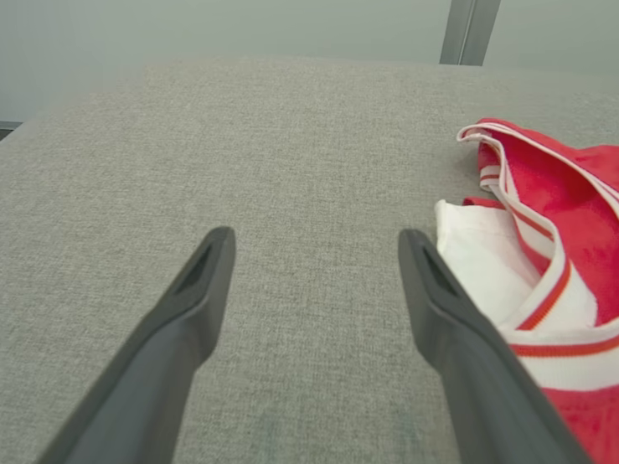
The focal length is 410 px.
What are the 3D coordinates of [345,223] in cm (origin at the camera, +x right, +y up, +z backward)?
(1.9, 0.5, -21.6)

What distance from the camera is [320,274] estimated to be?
194 mm

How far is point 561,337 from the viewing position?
0.443 feet

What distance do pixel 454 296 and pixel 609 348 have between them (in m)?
0.091

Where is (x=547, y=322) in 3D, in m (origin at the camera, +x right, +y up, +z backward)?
(0.081, -0.031, -0.140)

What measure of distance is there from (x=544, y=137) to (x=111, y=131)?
285mm

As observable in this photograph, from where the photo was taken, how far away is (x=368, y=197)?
0.230 meters

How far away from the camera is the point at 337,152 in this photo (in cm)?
26.3

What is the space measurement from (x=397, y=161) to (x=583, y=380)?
0.518 ft

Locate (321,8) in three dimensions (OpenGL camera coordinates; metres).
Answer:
(0.019, 0.369, -0.660)

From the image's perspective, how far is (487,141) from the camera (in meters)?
0.228

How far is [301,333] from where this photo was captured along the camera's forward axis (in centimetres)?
17.3

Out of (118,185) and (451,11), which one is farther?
(451,11)

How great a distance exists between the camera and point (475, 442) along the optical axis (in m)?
0.066

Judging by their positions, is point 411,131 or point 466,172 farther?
point 411,131

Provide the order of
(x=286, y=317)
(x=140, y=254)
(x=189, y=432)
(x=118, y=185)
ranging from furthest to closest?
(x=118, y=185) → (x=140, y=254) → (x=286, y=317) → (x=189, y=432)

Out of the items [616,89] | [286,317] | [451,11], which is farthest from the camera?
[451,11]

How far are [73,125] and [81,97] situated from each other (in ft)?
0.196

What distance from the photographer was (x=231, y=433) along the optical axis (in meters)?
0.148

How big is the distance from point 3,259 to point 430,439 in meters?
0.218

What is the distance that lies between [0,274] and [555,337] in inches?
9.59

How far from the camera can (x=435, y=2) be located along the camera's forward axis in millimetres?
634

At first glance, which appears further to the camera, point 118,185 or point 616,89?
point 616,89
